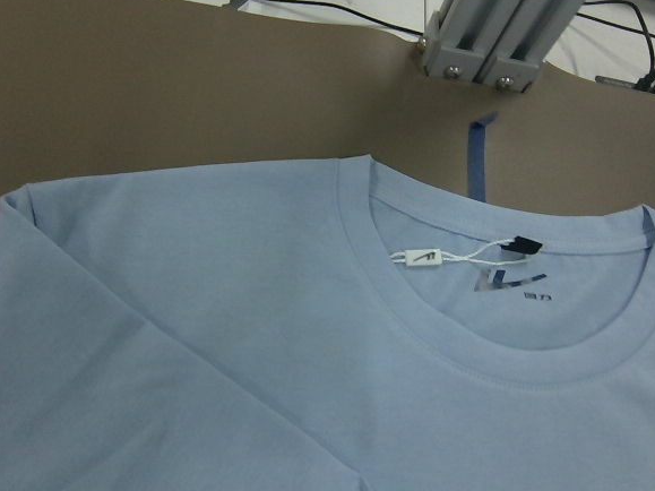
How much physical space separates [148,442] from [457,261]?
164mm

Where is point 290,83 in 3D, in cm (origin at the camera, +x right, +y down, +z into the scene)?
(-2.1, -9.3, 30.1)

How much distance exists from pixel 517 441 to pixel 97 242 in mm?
207

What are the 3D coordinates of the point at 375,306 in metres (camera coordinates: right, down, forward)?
(0.022, 0.028, 0.248)

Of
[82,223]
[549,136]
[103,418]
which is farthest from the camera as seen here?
[549,136]

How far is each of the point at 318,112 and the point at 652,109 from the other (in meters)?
0.224

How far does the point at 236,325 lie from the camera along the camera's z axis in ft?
0.763

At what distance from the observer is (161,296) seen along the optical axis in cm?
23.2

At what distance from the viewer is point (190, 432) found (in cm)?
21.0

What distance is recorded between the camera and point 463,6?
0.280 metres

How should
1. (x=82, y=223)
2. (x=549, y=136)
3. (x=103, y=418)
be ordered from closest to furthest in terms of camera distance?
(x=103, y=418) < (x=82, y=223) < (x=549, y=136)

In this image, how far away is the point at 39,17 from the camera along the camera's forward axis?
0.954ft

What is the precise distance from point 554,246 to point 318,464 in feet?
0.550

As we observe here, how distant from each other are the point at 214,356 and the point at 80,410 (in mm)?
55

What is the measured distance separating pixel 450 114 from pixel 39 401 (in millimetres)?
255

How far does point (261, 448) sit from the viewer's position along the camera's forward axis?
0.212m

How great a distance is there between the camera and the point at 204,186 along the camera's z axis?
0.857 ft

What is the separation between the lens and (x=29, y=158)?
9.90 inches

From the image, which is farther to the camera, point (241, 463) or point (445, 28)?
point (445, 28)

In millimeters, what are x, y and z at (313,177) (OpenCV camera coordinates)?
(-7, -36, 275)

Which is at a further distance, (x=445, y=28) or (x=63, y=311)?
(x=445, y=28)

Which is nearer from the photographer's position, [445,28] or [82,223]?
[82,223]

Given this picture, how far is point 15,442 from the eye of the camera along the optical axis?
7.78 inches
